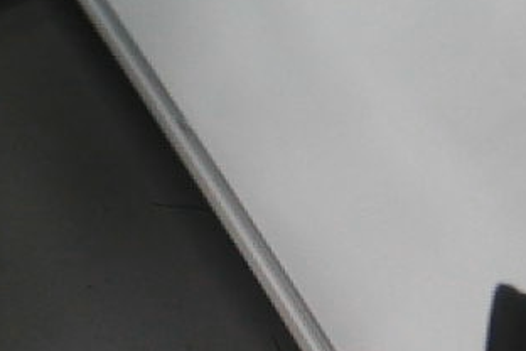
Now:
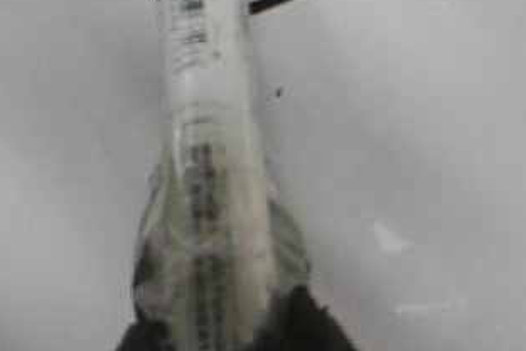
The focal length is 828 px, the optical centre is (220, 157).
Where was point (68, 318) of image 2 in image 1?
[419, 98]
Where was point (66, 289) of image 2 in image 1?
[426, 76]
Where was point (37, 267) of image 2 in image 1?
[407, 62]
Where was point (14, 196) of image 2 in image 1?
[407, 12]
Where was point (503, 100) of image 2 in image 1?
out of view
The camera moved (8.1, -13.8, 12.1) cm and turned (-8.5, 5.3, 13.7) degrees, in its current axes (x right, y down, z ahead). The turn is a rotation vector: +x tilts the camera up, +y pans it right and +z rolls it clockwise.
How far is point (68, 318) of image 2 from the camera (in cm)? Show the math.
In image 1: (419, 98)
Lens distortion: small
With the camera's turn undone = (419, 98) rotated by (8.5, -5.3, -13.7) degrees = (310, -62)
Parallax in y = -62 − 318 = -380 px
Pixels from centre = -62 − 157 = -219 px
Depth = (focal length × move down − pixels from centre × move ahead) ÷ parallax = (828 × (-13.8) − (-219) × 12.1) ÷ (-380) = (-11426.4 − (-2649.9)) ÷ (-380) = -8776.5 ÷ (-380) = 23.1 cm
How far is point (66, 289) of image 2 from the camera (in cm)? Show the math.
In image 1: (426, 76)
Lens distortion: small
With the camera's turn undone = (426, 76) rotated by (8.5, -5.3, -13.7) degrees = (312, -86)
Parallax in y = -86 − 289 = -375 px
Pixels from centre = -86 − 157 = -243 px
Depth = (focal length × move down − pixels from centre × move ahead) ÷ parallax = (828 × (-13.8) − (-243) × 12.1) ÷ (-375) = (-11426.4 − (-2940.3)) ÷ (-375) = -8486.1 ÷ (-375) = 22.6 cm
